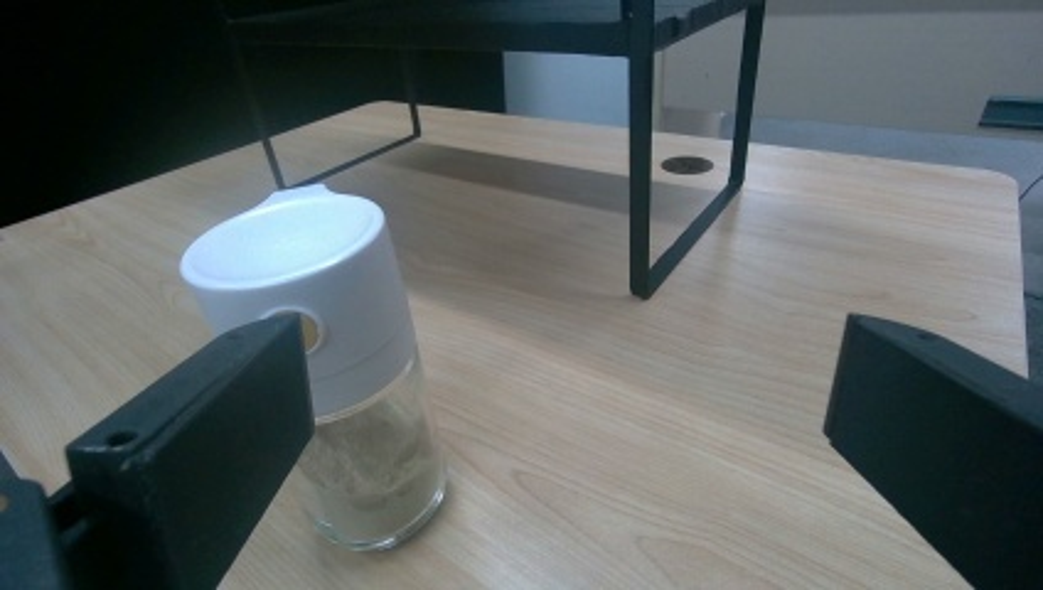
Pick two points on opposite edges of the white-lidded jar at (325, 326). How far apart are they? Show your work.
Physical span ≈ 15.1 cm
Edge pixels: (262, 206), (427, 516)
Span in the image = √((427 − 262)² + (516 − 206)²) = 351 px
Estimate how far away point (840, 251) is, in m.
0.434
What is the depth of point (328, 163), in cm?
75.9
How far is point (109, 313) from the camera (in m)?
0.447
